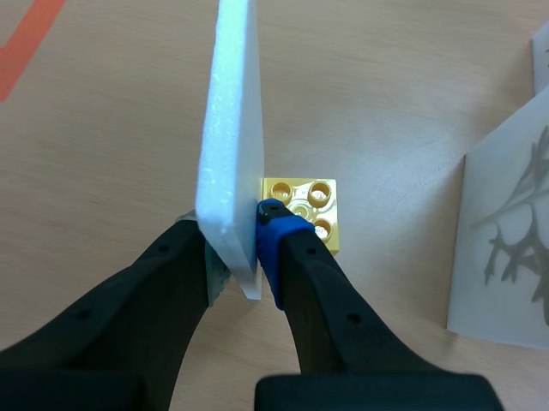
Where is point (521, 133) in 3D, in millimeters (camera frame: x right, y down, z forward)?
(93, -27, 128)

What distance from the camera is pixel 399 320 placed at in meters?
0.158

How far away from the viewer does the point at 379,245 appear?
0.554 feet

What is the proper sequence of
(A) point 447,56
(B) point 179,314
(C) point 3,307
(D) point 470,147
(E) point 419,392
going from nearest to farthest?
1. (E) point 419,392
2. (B) point 179,314
3. (C) point 3,307
4. (D) point 470,147
5. (A) point 447,56

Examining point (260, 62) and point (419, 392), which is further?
point (260, 62)

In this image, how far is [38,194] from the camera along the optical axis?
0.173 metres

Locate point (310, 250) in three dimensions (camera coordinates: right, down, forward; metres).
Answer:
(0.008, 0.012, 0.088)

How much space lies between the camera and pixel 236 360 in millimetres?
150

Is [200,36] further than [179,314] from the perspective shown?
Yes

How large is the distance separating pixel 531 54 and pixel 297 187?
0.603 ft

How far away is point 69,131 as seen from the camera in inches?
7.28

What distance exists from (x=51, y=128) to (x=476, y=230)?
225mm

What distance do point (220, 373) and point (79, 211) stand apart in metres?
0.107

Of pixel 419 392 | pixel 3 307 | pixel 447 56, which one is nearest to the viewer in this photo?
pixel 419 392

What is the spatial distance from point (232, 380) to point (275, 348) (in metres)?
0.023

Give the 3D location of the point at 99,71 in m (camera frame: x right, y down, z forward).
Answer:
(-0.107, -0.079, 0.198)

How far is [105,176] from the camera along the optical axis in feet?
0.580

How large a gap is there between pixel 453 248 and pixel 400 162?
5.3 cm

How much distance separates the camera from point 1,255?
0.533ft

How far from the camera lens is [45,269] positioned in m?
0.161

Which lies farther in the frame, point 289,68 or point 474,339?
point 289,68

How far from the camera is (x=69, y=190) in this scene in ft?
0.571

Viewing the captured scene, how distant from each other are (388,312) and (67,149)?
18.8cm
